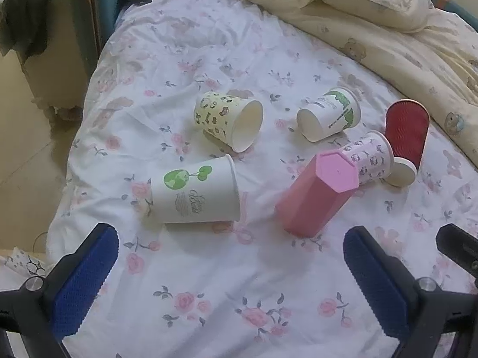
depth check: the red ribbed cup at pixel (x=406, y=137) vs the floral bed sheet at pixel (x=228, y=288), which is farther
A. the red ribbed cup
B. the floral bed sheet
A. the red ribbed cup
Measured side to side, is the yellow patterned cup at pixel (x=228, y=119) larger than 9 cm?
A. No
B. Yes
A. No
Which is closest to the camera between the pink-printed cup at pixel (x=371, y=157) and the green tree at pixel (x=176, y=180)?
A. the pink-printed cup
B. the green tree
B. the green tree
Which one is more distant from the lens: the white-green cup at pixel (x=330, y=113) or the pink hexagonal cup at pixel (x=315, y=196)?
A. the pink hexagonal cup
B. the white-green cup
B. the white-green cup
